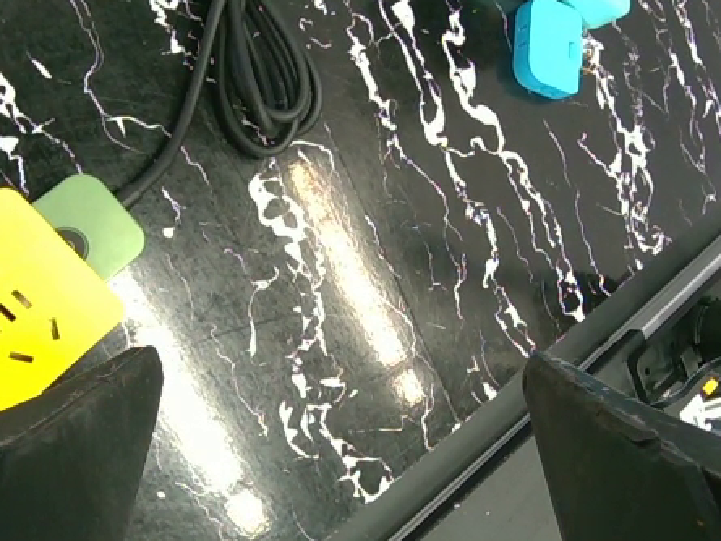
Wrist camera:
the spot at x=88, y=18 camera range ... 12.1 inches.
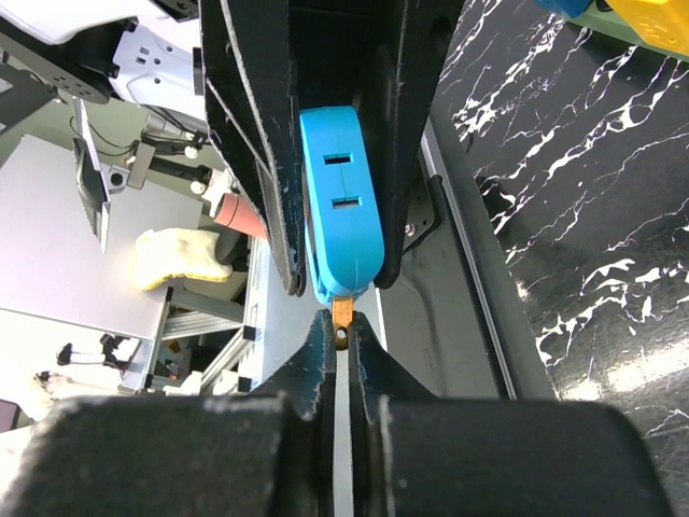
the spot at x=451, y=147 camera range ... 18.9 inches.
